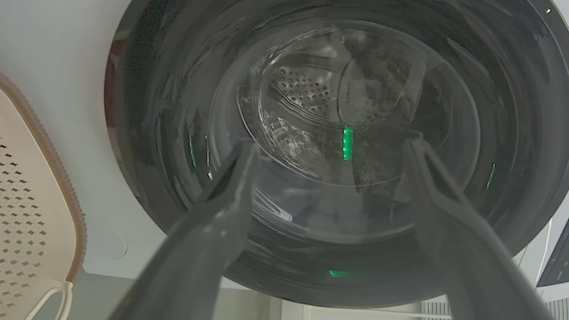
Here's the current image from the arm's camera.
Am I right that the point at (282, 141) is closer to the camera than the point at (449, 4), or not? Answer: no
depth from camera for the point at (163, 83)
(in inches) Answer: 15.6 inches
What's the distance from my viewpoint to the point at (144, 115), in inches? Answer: 16.6 inches
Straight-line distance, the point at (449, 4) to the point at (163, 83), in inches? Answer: 11.4 inches
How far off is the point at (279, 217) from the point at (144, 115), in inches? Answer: 8.4 inches
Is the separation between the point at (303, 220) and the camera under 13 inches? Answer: no
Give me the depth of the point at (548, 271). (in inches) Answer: 19.8 inches
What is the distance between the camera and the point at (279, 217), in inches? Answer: 20.3 inches
